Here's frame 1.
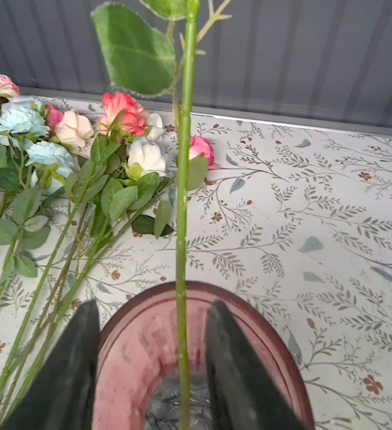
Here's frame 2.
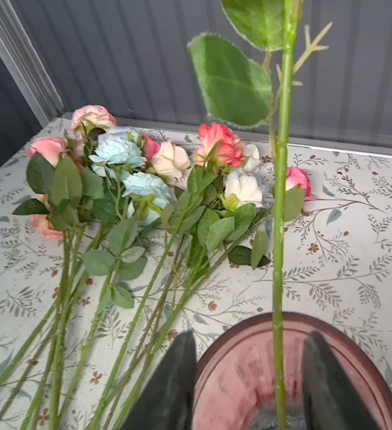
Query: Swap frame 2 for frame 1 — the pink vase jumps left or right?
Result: Left.
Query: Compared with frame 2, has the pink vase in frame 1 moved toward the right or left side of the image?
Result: Left.
